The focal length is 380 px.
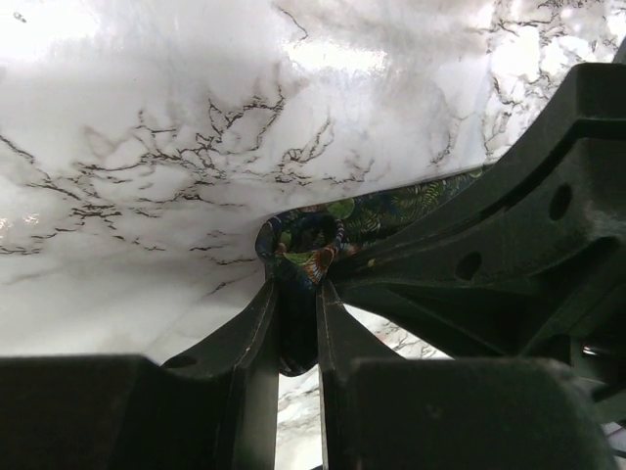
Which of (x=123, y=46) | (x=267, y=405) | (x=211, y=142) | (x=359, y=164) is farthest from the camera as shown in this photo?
(x=359, y=164)

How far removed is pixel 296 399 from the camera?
0.22 m

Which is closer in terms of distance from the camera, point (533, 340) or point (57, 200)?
point (533, 340)

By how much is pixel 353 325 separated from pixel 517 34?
200 mm

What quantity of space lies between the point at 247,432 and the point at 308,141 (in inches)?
4.92

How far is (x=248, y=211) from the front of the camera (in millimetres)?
164

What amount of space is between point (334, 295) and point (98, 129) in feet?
0.32

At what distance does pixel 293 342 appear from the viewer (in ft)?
0.44

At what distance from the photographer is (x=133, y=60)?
0.412ft

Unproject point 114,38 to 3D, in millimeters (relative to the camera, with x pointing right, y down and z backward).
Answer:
(-64, -64, -121)

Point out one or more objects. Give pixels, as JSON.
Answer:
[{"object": "tie", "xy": [307, 240]}]

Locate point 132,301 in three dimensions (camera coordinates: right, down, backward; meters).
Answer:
(-0.074, 0.025, -0.153)

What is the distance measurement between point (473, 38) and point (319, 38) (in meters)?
0.09

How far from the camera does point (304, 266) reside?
127 millimetres

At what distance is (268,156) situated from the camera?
160 mm

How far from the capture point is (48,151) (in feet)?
0.40

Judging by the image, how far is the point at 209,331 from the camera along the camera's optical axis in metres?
0.17

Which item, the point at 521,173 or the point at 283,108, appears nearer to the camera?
the point at 521,173
